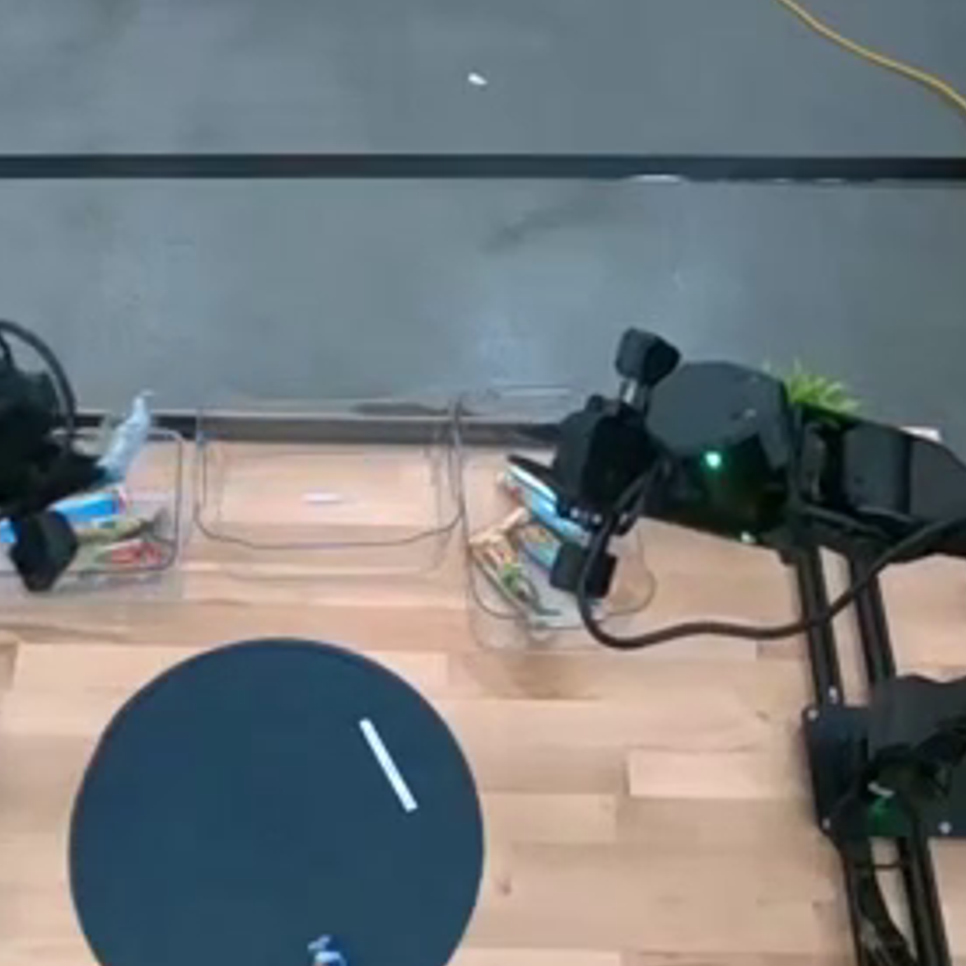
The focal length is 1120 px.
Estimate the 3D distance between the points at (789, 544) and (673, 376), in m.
0.145
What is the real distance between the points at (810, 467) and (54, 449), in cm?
51.5
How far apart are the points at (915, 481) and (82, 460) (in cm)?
56.3
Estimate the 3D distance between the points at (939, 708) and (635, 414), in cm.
37.0
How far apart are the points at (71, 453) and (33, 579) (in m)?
0.119
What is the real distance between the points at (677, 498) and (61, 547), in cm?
40.3
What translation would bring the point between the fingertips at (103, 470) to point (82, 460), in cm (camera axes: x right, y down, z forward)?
-1.1, -0.5, -2.0
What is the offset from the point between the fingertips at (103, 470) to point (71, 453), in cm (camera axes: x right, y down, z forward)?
-1.7, -1.0, -2.6
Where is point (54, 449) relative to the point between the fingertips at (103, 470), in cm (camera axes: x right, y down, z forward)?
-2.7, -1.0, -4.0
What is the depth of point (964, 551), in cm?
66.4
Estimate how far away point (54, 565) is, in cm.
74.8
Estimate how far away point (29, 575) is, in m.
0.756
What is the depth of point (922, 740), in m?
0.893
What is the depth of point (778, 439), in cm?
63.2
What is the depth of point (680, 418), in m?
0.636
